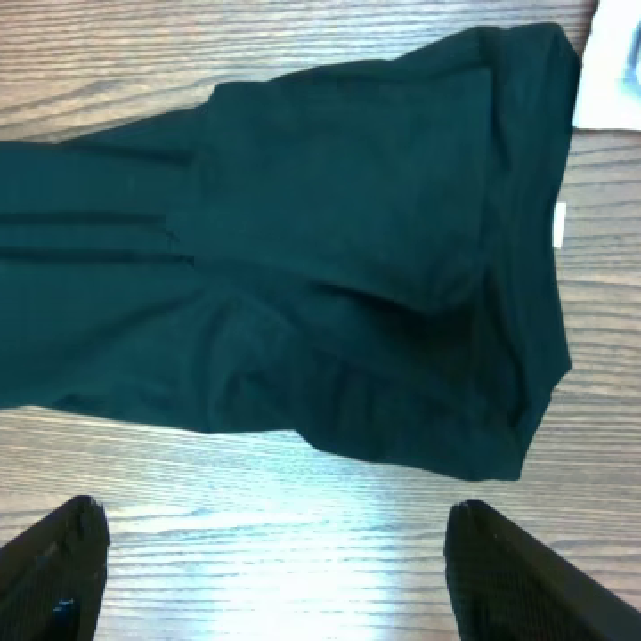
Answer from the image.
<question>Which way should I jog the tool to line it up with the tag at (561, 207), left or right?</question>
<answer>right</answer>
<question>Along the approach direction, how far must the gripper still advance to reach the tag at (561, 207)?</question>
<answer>10.2 inches</answer>
